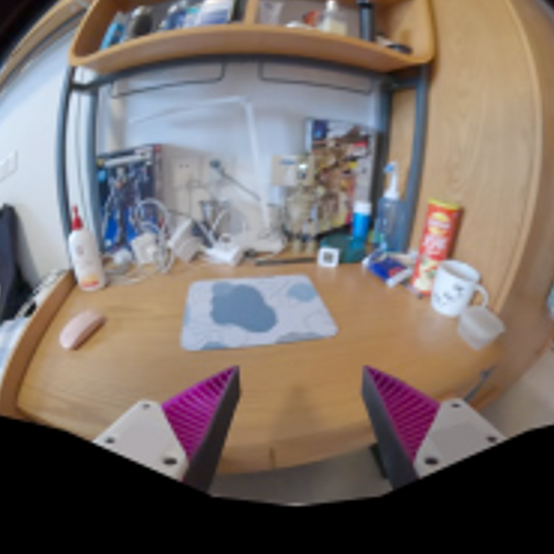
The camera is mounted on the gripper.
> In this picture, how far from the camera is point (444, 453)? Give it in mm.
It's 59 mm away.
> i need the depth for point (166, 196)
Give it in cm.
70.3 cm from the camera.
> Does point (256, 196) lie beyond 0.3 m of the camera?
yep
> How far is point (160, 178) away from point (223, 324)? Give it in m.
The distance is about 0.482 m.
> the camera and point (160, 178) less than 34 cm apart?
nope
